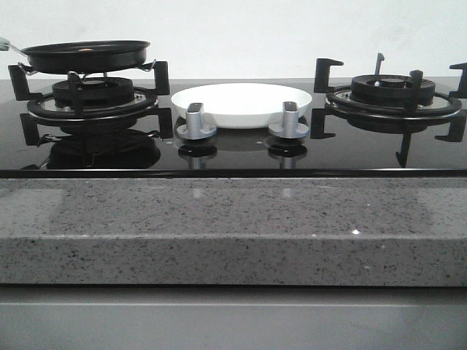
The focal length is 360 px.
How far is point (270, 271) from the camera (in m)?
0.24
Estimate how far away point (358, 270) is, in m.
0.24
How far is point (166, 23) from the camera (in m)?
0.75
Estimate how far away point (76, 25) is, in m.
0.76
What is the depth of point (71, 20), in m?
0.75
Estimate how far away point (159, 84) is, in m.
0.53
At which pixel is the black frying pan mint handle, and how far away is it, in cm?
(73, 57), 42.7 cm
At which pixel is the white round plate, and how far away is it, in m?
(222, 100), 0.554 m
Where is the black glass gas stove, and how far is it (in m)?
(142, 127), 0.836 m
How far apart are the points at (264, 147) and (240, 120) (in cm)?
4.2
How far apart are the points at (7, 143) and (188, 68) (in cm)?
47.3
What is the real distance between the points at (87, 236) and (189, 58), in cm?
61.2
